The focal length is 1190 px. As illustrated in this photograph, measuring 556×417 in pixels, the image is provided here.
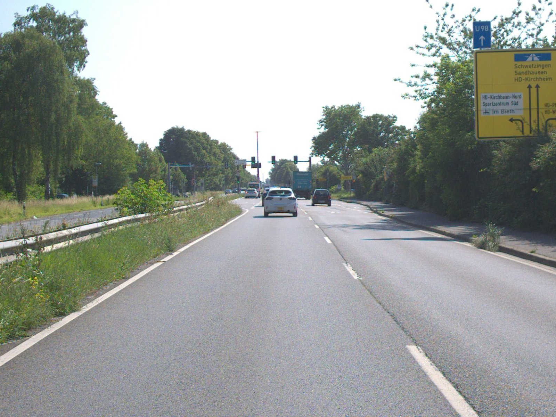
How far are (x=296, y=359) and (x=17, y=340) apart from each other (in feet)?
9.28

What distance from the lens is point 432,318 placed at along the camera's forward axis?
13770 mm

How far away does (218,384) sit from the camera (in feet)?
30.1

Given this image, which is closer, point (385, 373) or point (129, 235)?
point (385, 373)

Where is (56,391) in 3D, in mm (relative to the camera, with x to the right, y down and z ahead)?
(-1655, 1360, 8910)

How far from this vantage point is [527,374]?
9749mm

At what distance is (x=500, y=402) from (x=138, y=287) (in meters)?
9.88

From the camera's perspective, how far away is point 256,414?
26.5 feet

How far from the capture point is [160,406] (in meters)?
8.30

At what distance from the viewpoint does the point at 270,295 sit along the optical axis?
16383 millimetres

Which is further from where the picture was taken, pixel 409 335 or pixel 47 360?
pixel 409 335

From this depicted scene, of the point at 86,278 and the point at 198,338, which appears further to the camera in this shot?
the point at 86,278

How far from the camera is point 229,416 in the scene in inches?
317

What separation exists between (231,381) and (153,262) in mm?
13252

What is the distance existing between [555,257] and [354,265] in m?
4.58

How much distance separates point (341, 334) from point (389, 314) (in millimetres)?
1942

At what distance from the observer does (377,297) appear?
16158 millimetres

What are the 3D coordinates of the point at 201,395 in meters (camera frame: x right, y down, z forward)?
(-0.56, 1.36, 8.76)

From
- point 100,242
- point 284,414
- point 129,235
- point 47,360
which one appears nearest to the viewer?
point 284,414

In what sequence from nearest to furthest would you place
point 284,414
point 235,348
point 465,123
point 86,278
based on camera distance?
1. point 284,414
2. point 235,348
3. point 86,278
4. point 465,123

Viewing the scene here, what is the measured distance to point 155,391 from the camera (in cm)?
887

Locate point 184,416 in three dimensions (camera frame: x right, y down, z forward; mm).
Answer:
(-636, 1396, 8073)

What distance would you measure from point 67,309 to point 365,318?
340 centimetres
